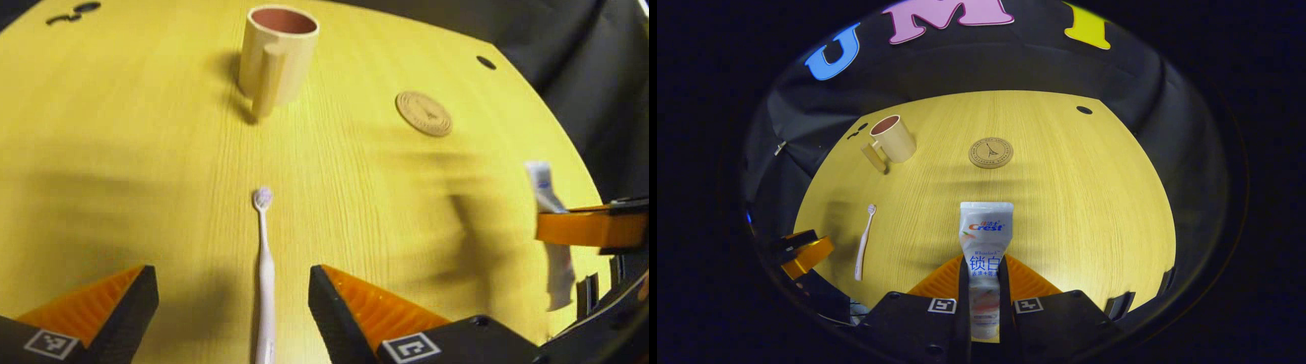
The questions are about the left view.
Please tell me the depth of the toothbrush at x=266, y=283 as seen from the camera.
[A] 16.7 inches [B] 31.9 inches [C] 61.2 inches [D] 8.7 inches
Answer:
[D]
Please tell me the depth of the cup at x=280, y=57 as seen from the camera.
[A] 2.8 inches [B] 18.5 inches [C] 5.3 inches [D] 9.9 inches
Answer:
[D]
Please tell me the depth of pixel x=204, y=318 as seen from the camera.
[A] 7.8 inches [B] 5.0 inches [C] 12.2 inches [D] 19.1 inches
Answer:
[A]
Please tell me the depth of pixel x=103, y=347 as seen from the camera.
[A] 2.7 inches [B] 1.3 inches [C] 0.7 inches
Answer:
[A]
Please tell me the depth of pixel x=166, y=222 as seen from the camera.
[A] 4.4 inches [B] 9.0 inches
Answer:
[B]
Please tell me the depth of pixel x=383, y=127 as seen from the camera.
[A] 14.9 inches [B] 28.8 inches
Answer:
[A]
